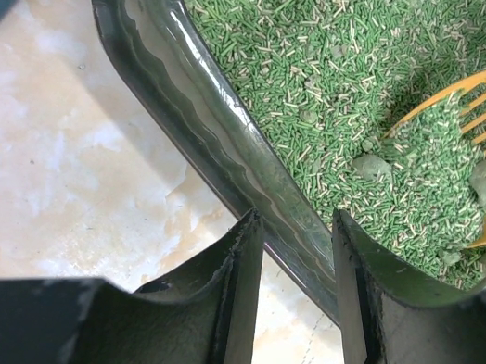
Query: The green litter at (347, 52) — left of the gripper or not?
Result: no
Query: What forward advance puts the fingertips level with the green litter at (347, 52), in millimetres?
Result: 123
